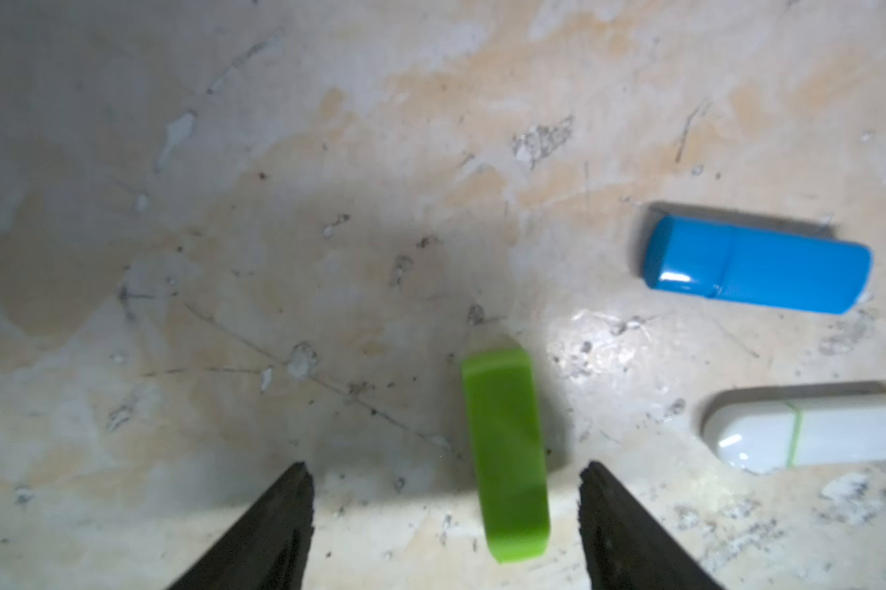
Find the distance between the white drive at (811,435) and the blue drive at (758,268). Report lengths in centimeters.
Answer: 5.0cm
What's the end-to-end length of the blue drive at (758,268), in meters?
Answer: 0.052m
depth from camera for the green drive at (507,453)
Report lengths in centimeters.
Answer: 8.6cm
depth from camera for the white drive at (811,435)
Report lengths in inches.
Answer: 3.8in
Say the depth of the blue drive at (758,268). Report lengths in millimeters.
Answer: 83mm
